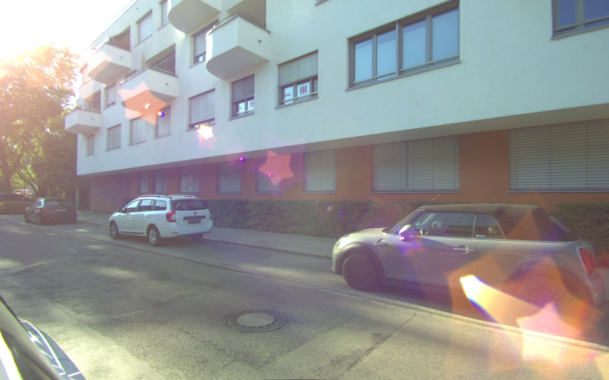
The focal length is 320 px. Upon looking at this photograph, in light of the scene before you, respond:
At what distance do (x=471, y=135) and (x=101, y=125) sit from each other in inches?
940

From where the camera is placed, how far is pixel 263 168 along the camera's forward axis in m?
14.1

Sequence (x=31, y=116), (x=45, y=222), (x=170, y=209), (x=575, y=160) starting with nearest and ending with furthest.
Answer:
(x=575, y=160), (x=170, y=209), (x=45, y=222), (x=31, y=116)

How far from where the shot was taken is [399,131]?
932 cm

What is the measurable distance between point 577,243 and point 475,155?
5.29 m

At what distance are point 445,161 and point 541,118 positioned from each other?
2.37 meters

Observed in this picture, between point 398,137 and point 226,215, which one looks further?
point 226,215

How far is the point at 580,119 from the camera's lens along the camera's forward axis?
724 cm

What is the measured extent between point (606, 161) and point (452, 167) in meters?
3.13

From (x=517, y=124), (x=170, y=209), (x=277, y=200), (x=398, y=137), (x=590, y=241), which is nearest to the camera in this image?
(x=590, y=241)

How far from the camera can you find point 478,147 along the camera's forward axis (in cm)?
842

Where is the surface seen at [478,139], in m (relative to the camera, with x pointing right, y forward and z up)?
(4.76, 8.41, 1.29)

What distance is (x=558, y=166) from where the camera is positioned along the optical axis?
7.45 meters

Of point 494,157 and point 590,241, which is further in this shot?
point 494,157

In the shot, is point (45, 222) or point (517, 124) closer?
point (517, 124)

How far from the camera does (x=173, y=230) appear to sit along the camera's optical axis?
9254 mm

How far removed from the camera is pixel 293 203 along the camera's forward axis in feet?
38.9

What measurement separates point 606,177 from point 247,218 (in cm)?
1104

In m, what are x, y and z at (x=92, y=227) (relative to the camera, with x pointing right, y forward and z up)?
(-8.94, 13.66, -1.60)

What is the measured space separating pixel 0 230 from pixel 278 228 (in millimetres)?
10477

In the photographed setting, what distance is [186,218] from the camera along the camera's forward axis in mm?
9531

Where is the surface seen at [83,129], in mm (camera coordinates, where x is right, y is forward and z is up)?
(-16885, 24713, 4531)

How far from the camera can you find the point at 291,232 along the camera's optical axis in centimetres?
1070
